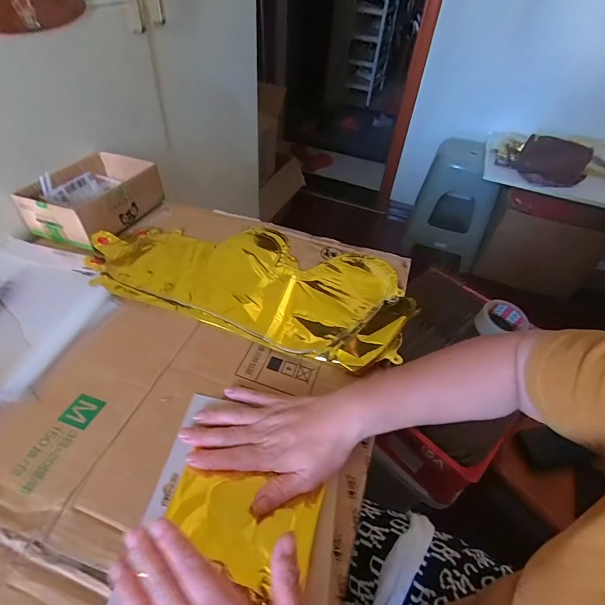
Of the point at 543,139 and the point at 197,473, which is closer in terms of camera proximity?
the point at 197,473

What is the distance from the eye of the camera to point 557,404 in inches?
11.67

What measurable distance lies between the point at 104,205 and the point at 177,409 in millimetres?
367

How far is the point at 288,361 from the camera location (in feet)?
1.45

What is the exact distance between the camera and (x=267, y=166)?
1.80 metres

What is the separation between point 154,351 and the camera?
427 millimetres

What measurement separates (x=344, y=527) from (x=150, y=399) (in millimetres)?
235

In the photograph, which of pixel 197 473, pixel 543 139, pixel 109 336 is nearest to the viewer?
pixel 197 473

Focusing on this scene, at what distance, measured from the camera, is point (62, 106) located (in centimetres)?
72.6

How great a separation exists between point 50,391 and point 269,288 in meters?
0.28

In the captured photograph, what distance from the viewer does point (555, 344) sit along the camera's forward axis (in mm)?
323

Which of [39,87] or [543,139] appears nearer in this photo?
[39,87]

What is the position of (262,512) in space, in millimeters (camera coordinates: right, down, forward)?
(-36, 188, 323)

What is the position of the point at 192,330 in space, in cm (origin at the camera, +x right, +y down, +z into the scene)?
(-14.0, 3.5, 46.0)

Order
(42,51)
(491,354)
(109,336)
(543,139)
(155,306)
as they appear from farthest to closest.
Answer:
1. (543,139)
2. (42,51)
3. (155,306)
4. (109,336)
5. (491,354)

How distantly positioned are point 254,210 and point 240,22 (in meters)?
0.62

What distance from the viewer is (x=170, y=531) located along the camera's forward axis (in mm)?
267

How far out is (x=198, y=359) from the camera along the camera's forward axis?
43.0cm

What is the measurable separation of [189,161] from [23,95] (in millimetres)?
536

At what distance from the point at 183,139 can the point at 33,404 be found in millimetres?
993

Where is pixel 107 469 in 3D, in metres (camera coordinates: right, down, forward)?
(-0.183, 0.157, 0.340)

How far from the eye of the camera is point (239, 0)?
100.6 centimetres

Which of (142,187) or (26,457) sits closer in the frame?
(26,457)
